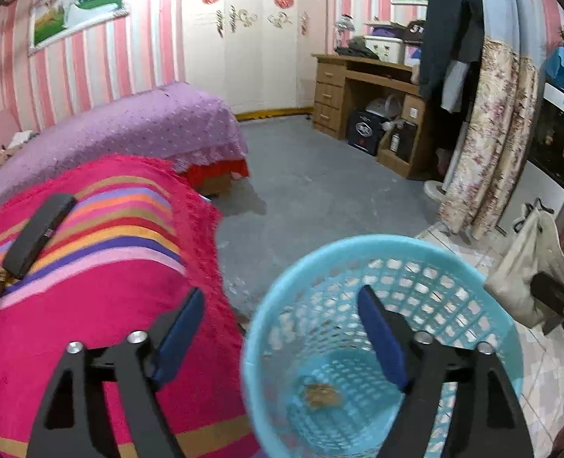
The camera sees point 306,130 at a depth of 207.3 centimetres.
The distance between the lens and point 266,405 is 11.7 centimetres.
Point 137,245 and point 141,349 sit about 18.1 centimetres from each other.
